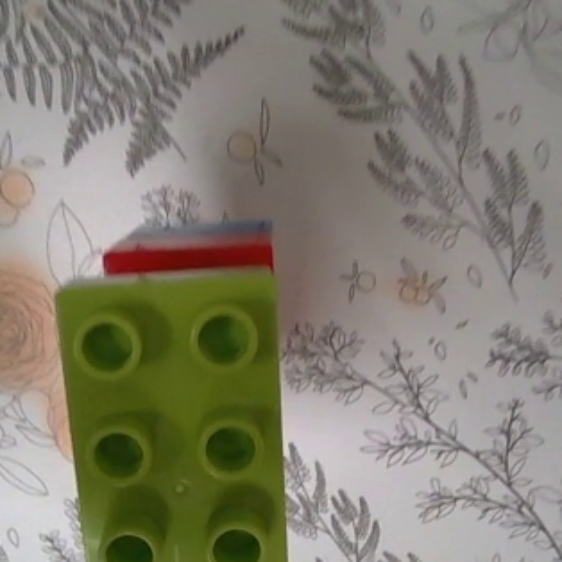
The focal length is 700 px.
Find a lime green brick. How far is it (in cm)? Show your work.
Position in the image: (169, 353)
Opposite edges: (77, 475), (281, 467)
Size in pixels = sqrt((281 - 77)^2 + (475 - 467)^2) = 204 px
Actual size: about 3.2 cm
Distance = focal length * actual size / size in pixels = 700 * 3.2 / 204 = 11.0 cm
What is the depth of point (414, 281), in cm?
20.2
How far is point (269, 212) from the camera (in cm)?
20.0
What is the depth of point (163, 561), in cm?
11.4
